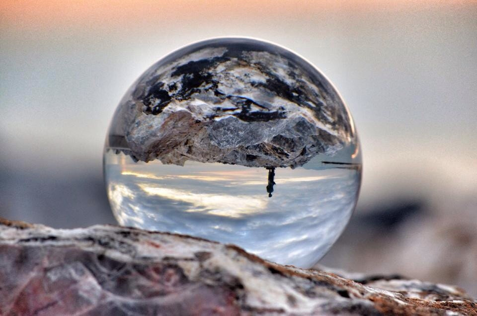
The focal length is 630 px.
The 3D distance between pixel (x=228, y=137) and pixel (x=8, y=257) comes to 3 inches.
Relative to the camera, the crystal ball sits at a depth of 8 inches.
The estimated depth of pixel (x=205, y=192) from the camera is 7 inches.
For pixel (x=8, y=257) versus pixel (x=228, y=137), the deeper object is pixel (x=228, y=137).
The distance between the lens and pixel (x=221, y=91) is 8 inches.
